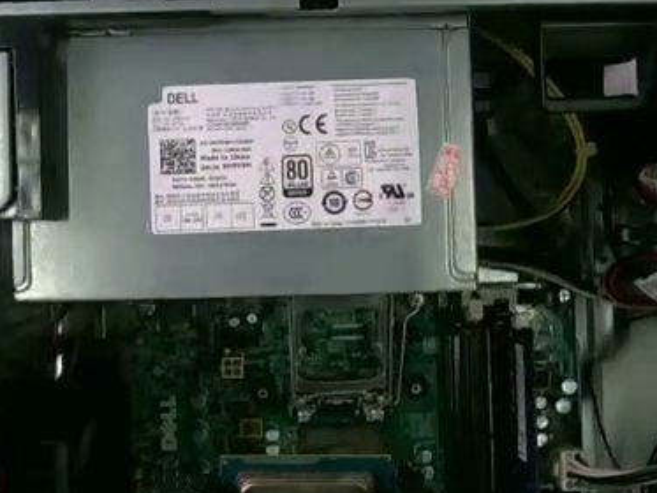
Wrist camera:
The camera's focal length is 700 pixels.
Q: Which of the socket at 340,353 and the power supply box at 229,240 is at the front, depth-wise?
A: I'd say the power supply box.
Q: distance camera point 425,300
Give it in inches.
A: Roughly 13.8 inches from the viewpoint.
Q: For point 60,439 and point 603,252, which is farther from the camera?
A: Farther: point 603,252
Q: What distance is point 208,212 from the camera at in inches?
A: I'd say 7.8 inches.
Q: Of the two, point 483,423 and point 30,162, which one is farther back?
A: Point 483,423 is farther.
